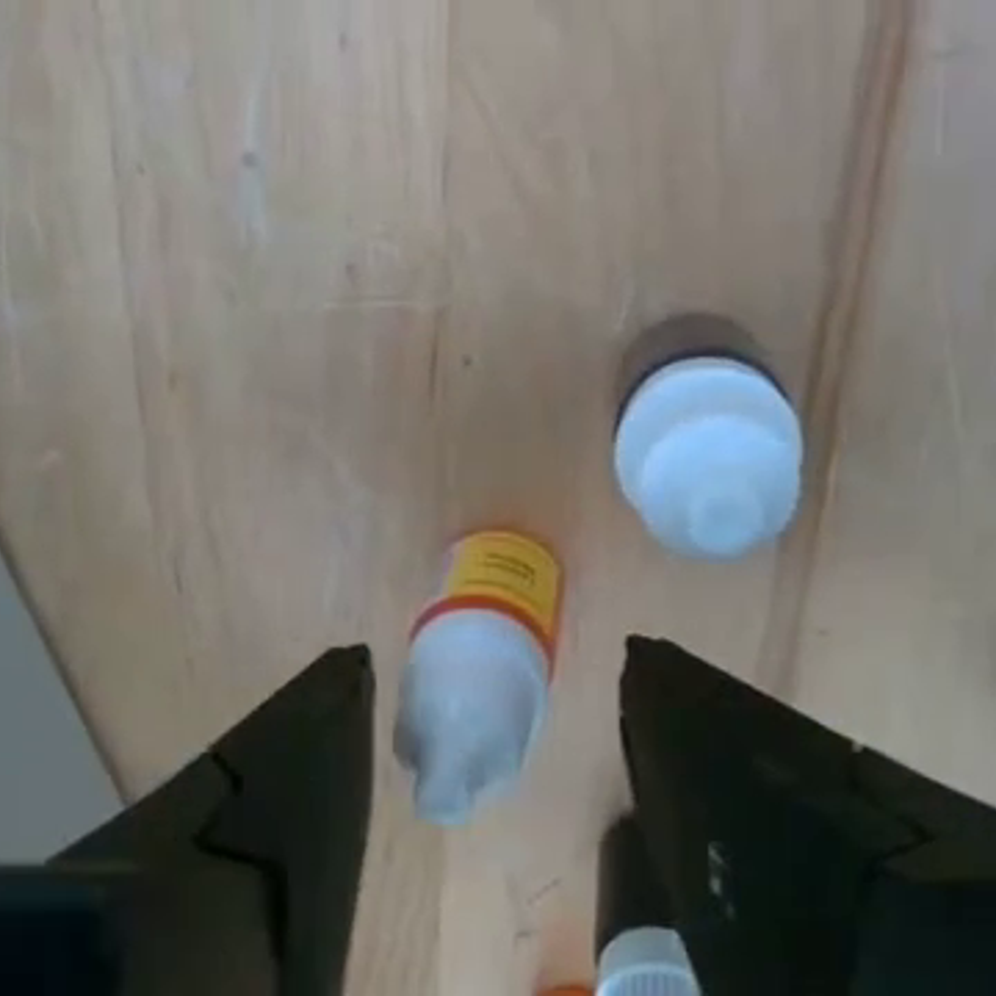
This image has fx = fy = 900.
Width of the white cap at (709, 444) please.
17 mm
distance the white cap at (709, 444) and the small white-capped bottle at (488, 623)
34 mm
